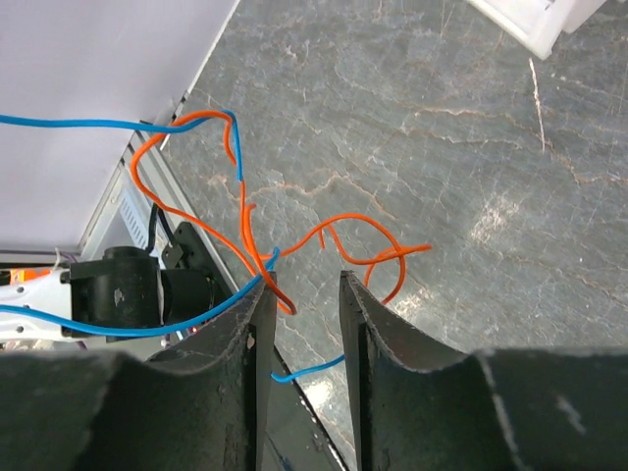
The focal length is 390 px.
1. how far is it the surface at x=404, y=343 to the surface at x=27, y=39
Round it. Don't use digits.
Fifty-seven centimetres
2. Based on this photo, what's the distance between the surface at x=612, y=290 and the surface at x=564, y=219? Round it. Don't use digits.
Five centimetres
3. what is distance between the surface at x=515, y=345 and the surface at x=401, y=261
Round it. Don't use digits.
Ten centimetres
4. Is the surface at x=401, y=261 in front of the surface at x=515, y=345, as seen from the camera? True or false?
False
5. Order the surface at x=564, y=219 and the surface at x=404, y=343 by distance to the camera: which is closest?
The surface at x=404, y=343
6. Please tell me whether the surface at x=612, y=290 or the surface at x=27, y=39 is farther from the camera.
The surface at x=27, y=39
